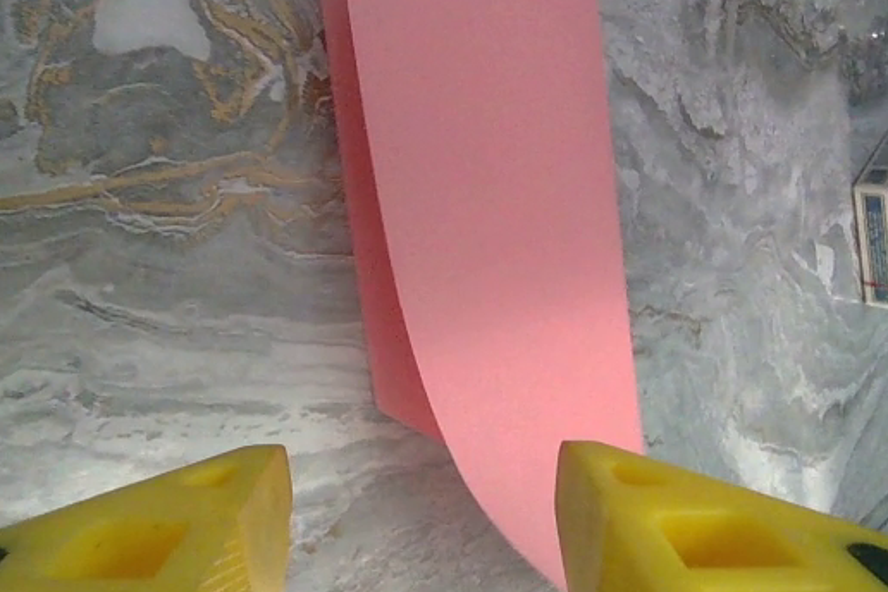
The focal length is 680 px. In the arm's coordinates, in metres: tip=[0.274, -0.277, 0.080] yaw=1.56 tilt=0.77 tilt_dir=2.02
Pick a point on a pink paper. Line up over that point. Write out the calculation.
Pink paper: pixel (477, 92)
Spot straight below the gripper: (216, 360)
Gap right in the image ≈ 0.067 m
Gap up in the image ≈ 0.058 m
Image right, in the arm's axes = (cos(yaw), sin(yaw)) = (cos(1.56), sin(1.56)) = (0.011, 1.000)
Image up, in the arm's axes = (-sin(yaw), cos(yaw)) = (-1.000, 0.011)
Move = gap right × image right + gap up × image up = 0.067 × (0.011, 1.000) + 0.058 × (-1.000, 0.011) = (-0.057, 0.068) m
New position = tip + move = (0.274, -0.277) + (-0.057, 0.068) = (0.217, -0.209) m
Distance to move = √((-0.057)² + 0.068²) = 0.089 m
Already lined up (within 0.02 m)? 0.089 ≥ 0.02, so no
